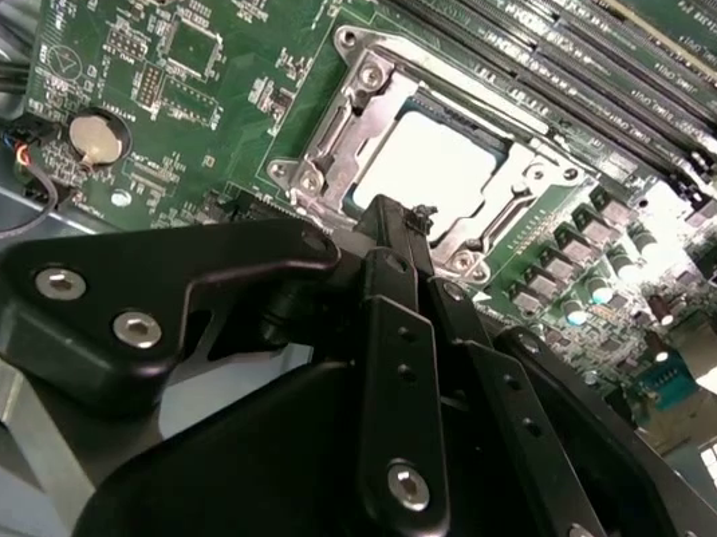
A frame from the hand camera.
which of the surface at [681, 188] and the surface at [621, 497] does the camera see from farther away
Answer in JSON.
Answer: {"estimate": "surface at [681, 188]"}
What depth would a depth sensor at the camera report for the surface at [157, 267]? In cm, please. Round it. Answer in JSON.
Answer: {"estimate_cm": 8}
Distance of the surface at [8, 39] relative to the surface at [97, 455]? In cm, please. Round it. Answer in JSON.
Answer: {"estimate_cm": 20}
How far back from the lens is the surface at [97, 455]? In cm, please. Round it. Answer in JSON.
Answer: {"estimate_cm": 6}
